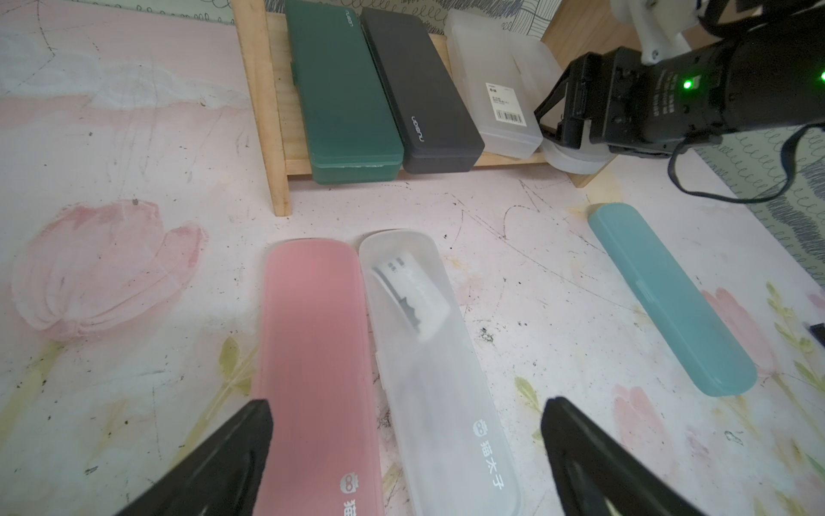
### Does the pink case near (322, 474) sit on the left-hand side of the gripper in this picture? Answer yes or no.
yes

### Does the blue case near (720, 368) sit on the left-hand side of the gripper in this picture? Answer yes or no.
no

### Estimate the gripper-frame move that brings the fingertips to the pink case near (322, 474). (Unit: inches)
left 2.0in, down 4.0in, forward 1.4in

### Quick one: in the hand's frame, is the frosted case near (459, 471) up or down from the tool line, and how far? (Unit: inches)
down 5.3in

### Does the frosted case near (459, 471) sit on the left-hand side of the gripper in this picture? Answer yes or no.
no

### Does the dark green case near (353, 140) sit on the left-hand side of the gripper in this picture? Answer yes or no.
yes

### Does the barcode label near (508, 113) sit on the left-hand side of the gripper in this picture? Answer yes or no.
no

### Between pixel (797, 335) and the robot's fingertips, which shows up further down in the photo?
the robot's fingertips

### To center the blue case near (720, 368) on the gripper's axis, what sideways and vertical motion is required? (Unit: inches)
right 12.1in, down 5.4in

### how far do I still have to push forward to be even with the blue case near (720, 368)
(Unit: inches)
5.6in

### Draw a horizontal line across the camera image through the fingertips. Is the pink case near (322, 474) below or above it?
below

